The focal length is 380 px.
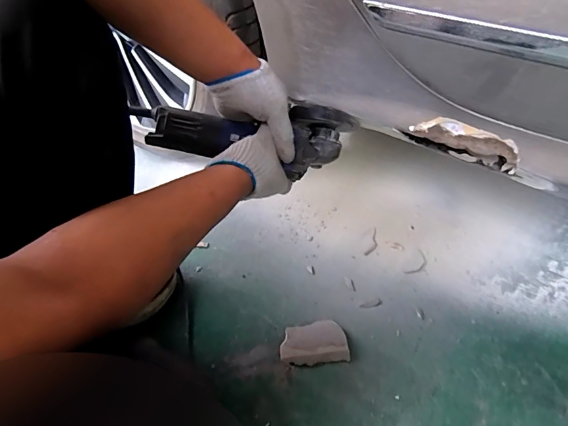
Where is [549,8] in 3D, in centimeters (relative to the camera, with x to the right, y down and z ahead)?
(22.6, -17.4, 33.0)

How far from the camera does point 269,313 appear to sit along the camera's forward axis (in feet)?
2.097

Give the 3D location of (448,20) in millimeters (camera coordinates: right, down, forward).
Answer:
(161, -188, 377)

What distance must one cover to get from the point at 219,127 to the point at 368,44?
0.709ft

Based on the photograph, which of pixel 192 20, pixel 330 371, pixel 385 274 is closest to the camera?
pixel 192 20

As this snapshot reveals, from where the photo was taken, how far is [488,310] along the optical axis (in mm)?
619

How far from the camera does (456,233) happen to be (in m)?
0.730

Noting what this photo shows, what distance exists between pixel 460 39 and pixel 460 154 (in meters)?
0.166

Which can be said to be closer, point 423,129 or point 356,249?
point 423,129

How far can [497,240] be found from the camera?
0.710m

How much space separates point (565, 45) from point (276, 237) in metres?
0.524

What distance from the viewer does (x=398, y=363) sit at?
56.8 cm

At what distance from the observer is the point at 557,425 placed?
1.662ft

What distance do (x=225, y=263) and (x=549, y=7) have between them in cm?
57.2

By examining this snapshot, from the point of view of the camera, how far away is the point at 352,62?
48.5 centimetres

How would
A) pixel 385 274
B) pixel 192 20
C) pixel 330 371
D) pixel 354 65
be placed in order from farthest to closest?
pixel 385 274
pixel 330 371
pixel 354 65
pixel 192 20

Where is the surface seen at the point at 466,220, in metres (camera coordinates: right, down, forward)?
(0.355, 0.016, 0.752)

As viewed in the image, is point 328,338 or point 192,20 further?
point 328,338

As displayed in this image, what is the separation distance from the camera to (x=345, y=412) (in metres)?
0.529

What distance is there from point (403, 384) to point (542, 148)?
355 mm

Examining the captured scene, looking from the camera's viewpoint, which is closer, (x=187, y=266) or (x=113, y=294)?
(x=113, y=294)

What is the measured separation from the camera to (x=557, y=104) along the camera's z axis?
382 millimetres

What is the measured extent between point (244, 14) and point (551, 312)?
0.656 metres
